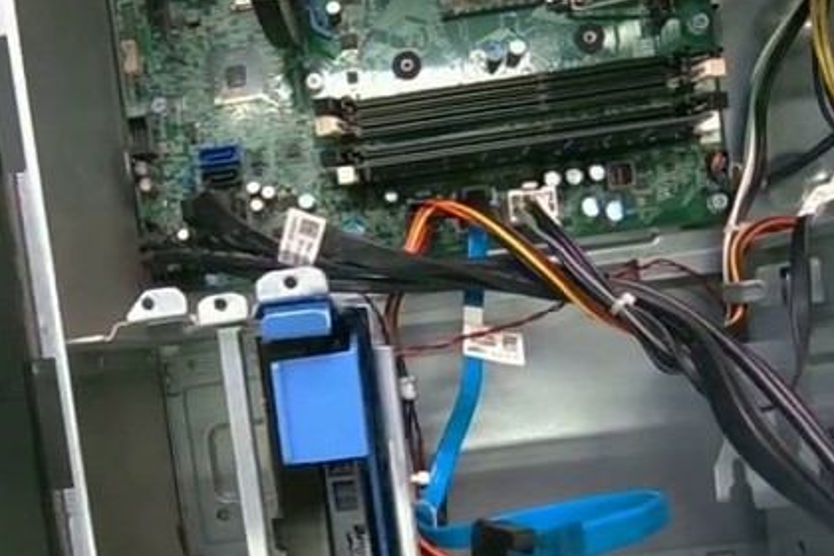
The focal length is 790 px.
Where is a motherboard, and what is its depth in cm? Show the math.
Pixel: (338, 58)
Edge pixels: (124, 71), (723, 71)
Apparent size = 723 - 124 = 599 px
Actual size: about 23.9 cm
Distance from the camera = focal length * actual size / apparent size = 790 * 23.9 / 599 = 31.5 cm
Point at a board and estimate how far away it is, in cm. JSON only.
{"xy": [207, 78], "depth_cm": 33.0}
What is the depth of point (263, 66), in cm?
32.9
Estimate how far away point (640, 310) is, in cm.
27.2
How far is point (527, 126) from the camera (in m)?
0.32
